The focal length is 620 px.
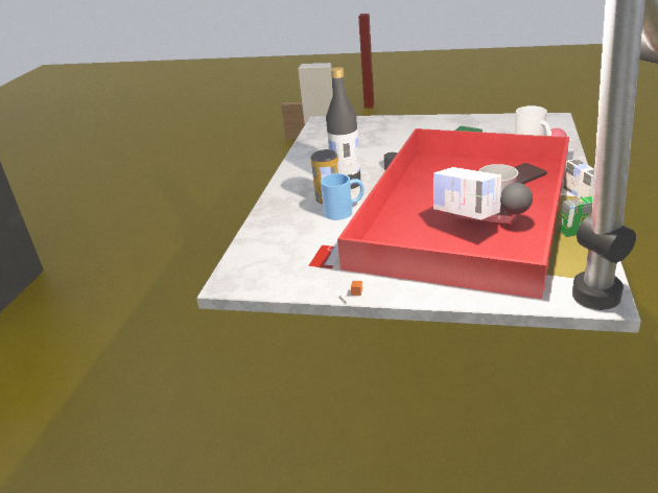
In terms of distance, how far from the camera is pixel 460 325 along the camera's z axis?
2.35 m

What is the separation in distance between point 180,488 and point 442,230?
43.97 inches

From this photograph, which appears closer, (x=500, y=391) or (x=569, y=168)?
(x=569, y=168)

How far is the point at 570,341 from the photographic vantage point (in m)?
2.22

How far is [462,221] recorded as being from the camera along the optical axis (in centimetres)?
140.7

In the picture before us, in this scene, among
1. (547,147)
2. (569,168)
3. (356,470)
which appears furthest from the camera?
(356,470)

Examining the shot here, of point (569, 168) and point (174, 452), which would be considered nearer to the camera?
point (569, 168)

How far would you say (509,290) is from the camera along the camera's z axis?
1.17m

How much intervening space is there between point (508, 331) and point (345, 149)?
112.1 cm

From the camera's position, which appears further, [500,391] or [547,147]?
[500,391]

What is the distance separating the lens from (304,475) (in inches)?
72.36

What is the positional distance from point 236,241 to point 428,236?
0.43 meters

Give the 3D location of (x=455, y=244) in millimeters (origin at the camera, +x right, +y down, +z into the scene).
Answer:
(271, -3, 1328)

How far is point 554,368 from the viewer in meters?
2.12

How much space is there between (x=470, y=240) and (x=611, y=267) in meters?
0.32

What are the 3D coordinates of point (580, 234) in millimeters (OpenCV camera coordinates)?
(436, -21, 1082)

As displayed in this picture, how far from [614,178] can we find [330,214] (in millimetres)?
662

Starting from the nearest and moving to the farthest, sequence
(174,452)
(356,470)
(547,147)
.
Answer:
(547,147)
(356,470)
(174,452)

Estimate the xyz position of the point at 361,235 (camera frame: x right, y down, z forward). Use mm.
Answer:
(73, -24, 1375)

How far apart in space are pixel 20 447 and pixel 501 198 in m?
1.72

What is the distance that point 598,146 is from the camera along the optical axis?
38.26 inches

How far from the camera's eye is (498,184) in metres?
1.28

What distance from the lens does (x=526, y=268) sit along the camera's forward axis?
3.702ft
